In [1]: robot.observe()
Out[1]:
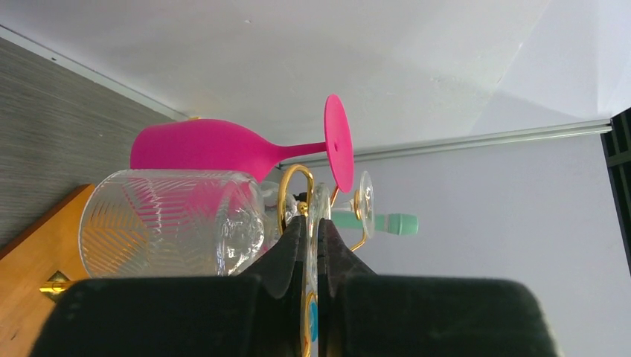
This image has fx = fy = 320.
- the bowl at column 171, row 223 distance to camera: 150 mm
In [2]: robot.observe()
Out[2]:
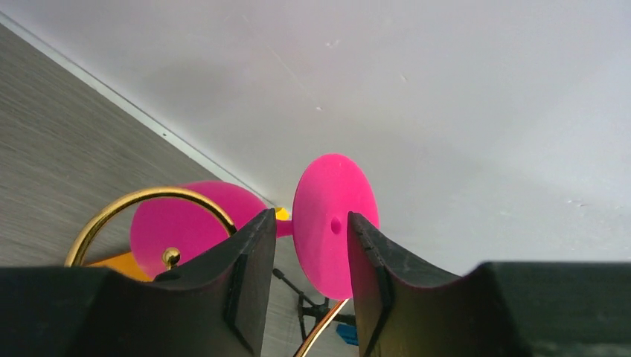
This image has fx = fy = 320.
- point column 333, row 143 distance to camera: 416 mm
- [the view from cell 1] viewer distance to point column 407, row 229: 658 mm
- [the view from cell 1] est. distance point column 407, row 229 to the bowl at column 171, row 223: 575 mm
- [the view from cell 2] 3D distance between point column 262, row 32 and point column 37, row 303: 300 mm
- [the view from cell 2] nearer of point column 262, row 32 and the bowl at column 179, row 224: the bowl at column 179, row 224
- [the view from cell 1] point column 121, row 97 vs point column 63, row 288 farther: point column 121, row 97
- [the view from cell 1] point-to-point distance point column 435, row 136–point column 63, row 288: 867 mm
